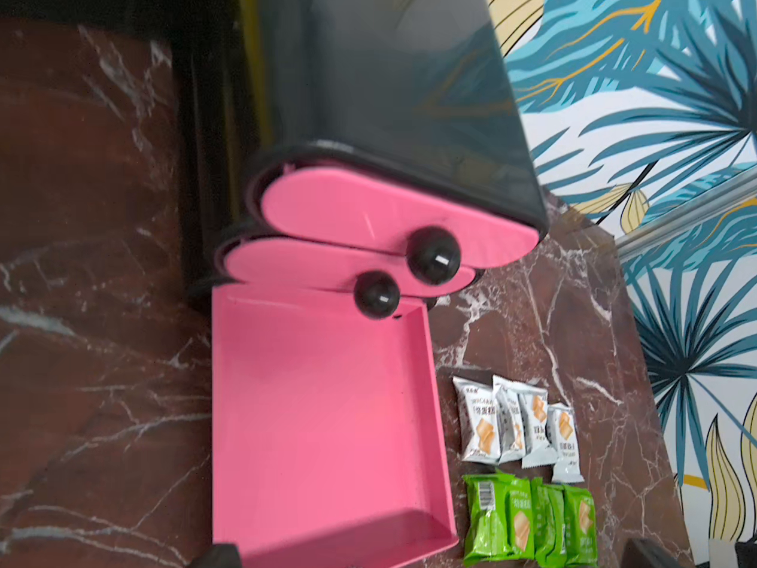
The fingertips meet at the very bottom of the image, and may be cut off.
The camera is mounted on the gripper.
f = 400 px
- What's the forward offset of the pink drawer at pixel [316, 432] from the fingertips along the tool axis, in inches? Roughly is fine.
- 7 in
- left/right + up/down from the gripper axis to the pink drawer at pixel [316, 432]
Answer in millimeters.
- 84 mm left, 110 mm down
